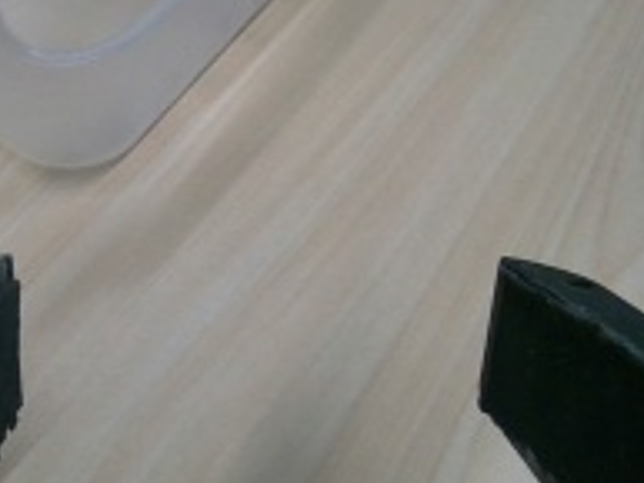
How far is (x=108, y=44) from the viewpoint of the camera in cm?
15.3

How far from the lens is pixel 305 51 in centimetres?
23.6

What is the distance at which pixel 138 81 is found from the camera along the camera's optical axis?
17.6 cm

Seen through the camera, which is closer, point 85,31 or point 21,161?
point 21,161

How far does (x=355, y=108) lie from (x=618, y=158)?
0.077 meters

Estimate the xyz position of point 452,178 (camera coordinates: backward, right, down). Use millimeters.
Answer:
(-216, 35, -18)

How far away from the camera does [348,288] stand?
0.190 m

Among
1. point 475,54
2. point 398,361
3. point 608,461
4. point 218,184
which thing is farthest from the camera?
point 475,54

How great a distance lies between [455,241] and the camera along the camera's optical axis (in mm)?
203

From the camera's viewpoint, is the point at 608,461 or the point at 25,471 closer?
the point at 608,461

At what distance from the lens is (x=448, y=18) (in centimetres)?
25.4

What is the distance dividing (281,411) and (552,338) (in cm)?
9.9

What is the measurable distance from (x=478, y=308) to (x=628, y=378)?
4.90 inches

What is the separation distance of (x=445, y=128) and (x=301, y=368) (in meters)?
0.091

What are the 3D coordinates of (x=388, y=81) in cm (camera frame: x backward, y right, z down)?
(-23.3, 1.9, -5.0)

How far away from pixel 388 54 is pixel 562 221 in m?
0.075

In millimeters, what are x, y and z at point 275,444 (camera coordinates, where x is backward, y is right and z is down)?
(-164, -11, 46)

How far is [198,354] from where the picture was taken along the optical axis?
6.80 inches

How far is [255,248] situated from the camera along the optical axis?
7.56 inches

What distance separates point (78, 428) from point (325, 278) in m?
0.073

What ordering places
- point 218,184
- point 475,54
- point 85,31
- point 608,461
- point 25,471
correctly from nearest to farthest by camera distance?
1. point 608,461
2. point 25,471
3. point 218,184
4. point 85,31
5. point 475,54

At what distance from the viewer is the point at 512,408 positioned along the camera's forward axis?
8.6 cm

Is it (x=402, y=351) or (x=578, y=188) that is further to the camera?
(x=578, y=188)
